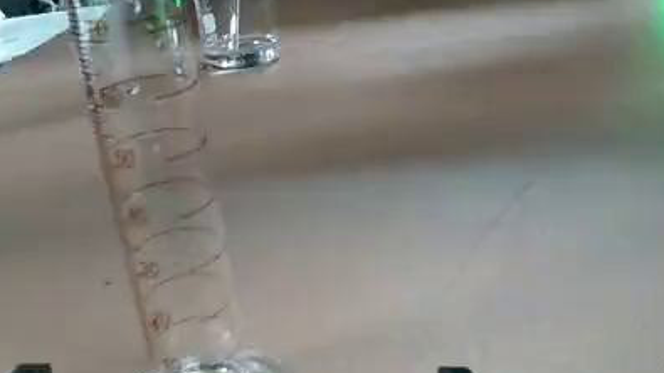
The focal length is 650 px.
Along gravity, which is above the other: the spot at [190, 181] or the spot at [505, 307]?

spot at [190, 181]

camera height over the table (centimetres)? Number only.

15.5

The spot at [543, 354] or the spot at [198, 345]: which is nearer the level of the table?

spot at [543, 354]

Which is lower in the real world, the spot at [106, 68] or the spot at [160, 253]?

spot at [160, 253]

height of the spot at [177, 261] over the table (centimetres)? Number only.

6.2

